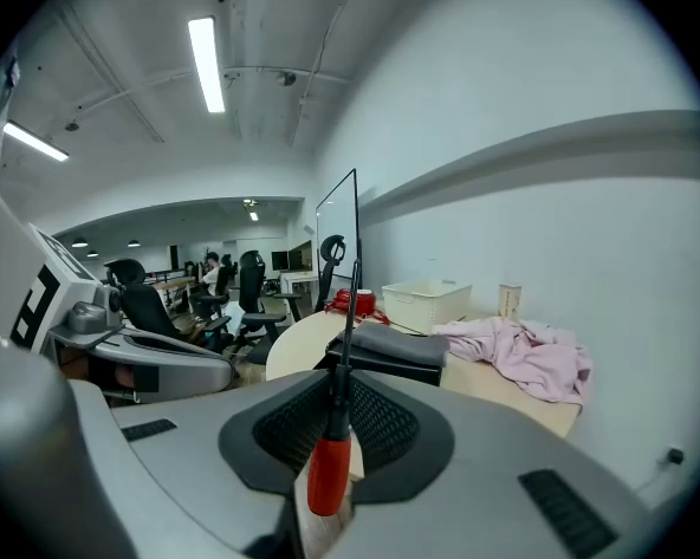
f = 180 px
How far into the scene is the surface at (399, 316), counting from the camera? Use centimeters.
66.3 cm
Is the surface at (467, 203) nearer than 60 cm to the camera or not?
no
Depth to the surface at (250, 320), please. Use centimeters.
88.4 cm
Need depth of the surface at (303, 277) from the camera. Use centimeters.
261.1 cm
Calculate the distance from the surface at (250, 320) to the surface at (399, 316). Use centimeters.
77.1 cm
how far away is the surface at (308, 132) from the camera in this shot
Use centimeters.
246.6 cm
